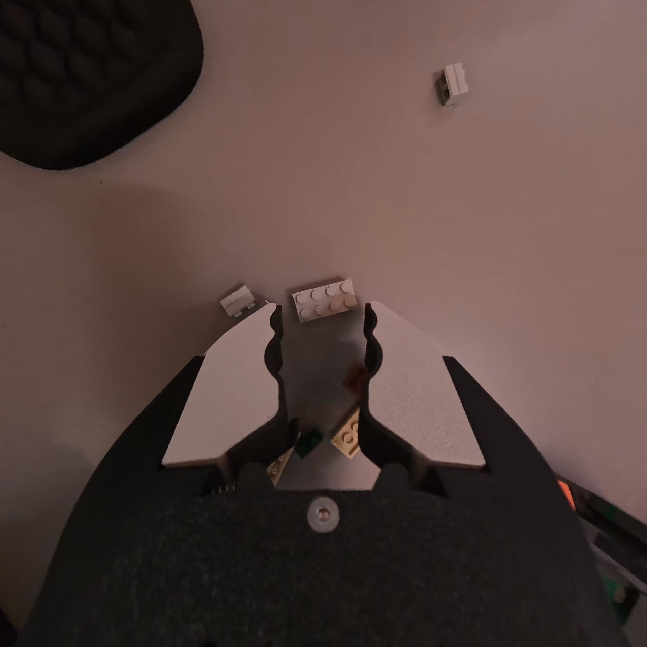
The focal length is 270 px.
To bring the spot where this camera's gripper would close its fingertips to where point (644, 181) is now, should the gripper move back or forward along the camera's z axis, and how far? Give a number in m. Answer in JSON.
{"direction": "forward", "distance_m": 0.019}

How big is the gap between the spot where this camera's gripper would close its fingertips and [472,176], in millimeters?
116

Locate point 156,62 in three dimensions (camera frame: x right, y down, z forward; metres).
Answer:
(-0.080, -0.125, 0.130)

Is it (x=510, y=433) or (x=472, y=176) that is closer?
(x=510, y=433)

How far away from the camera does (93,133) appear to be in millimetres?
132

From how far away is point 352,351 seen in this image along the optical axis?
0.155m

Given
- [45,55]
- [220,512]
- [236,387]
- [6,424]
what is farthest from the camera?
[6,424]

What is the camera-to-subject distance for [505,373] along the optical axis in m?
0.161

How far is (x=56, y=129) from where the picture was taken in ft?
0.418

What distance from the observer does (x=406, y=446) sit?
65mm

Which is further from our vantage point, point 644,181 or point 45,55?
point 644,181

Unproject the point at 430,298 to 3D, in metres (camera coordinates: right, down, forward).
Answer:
(0.062, -0.014, 0.157)

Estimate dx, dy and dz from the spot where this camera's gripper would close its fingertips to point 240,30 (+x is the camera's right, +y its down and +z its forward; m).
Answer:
(-0.045, -0.150, 0.002)

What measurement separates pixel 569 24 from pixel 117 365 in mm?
322

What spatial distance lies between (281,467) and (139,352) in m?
0.101

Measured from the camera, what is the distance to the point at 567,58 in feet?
0.519

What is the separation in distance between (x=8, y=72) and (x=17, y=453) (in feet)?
0.606

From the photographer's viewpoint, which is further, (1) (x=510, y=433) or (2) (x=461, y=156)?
(2) (x=461, y=156)

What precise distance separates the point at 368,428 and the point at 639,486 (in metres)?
0.220

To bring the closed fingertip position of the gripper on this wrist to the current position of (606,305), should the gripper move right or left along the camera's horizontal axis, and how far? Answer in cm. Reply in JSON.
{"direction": "right", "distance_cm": 17.0}

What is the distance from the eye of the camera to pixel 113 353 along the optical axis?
0.147 metres

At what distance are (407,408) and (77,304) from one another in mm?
173

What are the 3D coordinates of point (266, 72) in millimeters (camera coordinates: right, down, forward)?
(-31, -137, 148)

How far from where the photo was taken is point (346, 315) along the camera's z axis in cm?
15.5

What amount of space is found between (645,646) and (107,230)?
0.266 metres

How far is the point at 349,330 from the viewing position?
0.508 feet

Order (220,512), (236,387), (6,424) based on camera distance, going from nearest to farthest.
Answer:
(220,512) < (236,387) < (6,424)
